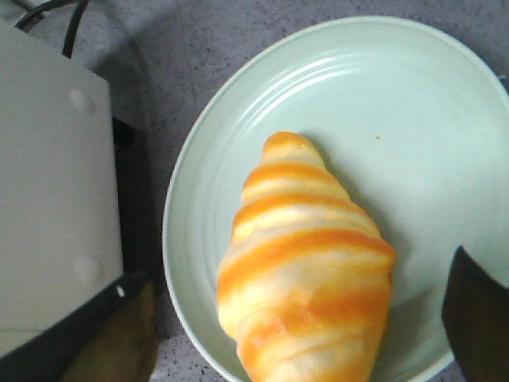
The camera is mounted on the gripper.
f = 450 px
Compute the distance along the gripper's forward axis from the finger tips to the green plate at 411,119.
Estimated 5.1in.
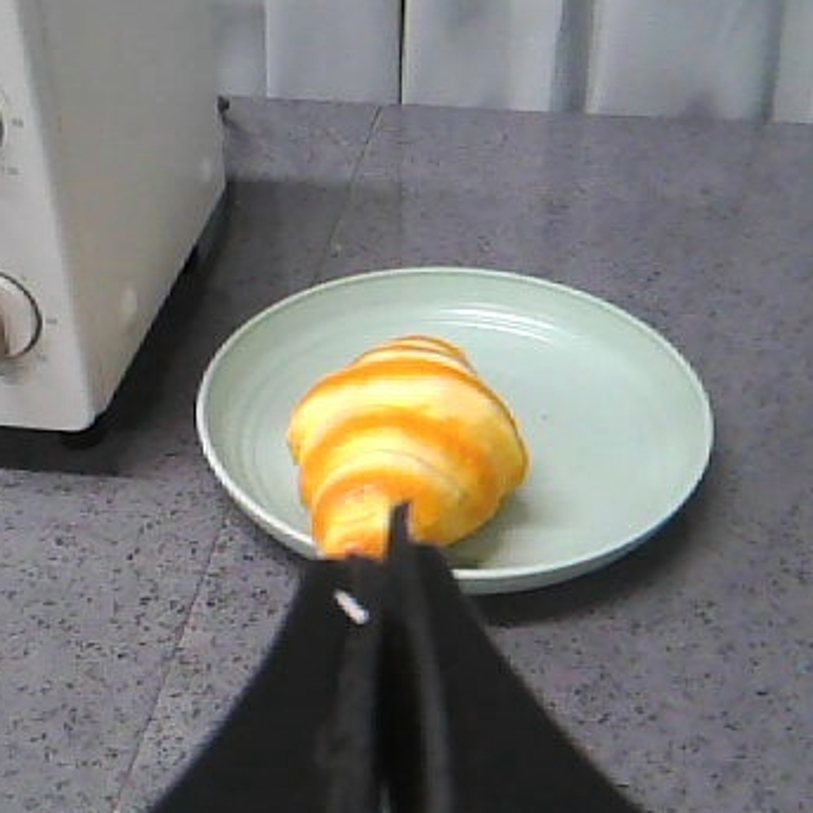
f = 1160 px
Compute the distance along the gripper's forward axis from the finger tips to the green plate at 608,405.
Estimated 13.2in.
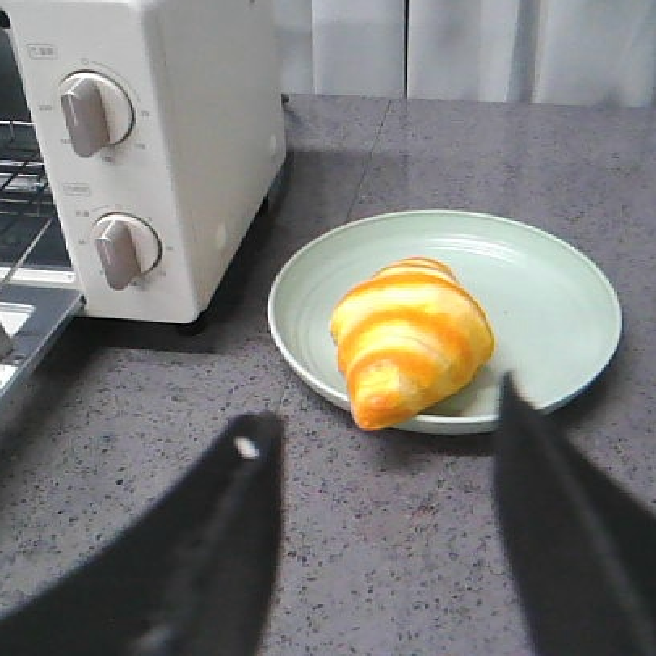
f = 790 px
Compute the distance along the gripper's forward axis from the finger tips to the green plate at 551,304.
Estimated 13.2in.
